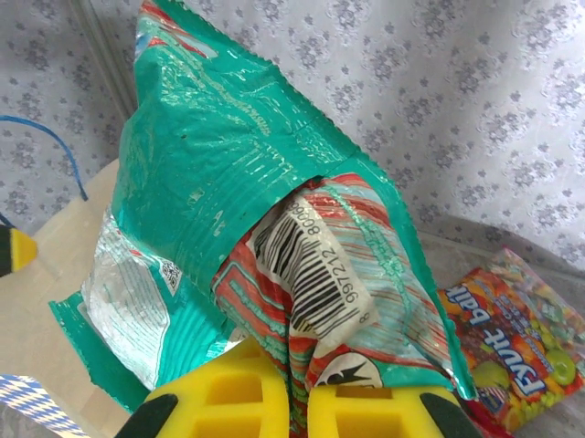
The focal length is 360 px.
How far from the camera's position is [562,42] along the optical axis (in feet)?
1.318

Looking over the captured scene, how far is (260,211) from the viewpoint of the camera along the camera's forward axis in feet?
0.235

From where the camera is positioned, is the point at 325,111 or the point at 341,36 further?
the point at 325,111

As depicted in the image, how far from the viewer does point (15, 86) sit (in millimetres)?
588

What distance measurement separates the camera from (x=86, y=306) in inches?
5.36

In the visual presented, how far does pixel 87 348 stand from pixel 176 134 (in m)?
0.113

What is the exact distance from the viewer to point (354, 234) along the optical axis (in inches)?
2.76

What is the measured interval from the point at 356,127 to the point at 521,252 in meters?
0.361

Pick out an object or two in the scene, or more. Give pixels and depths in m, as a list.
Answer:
- teal packet (220, 183): 0.076 m

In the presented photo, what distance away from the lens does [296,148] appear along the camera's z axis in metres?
0.080

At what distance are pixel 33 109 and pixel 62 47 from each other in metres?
0.125

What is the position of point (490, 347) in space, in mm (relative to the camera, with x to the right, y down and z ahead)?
(256, 167, 460)

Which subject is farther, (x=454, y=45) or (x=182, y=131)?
(x=454, y=45)

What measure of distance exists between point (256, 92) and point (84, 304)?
0.120m

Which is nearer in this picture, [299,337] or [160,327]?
[299,337]

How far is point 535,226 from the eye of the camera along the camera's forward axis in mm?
574

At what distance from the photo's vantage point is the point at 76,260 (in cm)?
37.6

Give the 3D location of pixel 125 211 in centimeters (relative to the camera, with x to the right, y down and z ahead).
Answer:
(-4.6, -0.2, 9.8)
